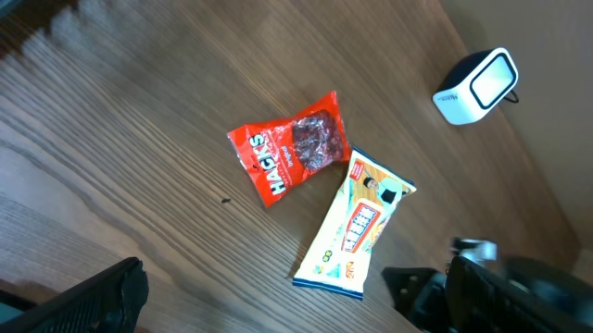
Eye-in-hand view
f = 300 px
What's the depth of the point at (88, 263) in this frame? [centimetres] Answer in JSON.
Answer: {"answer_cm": 34.7}
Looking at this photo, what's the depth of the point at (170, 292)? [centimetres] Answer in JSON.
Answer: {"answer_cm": 39.0}
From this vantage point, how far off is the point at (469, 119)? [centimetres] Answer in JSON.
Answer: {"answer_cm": 55.4}
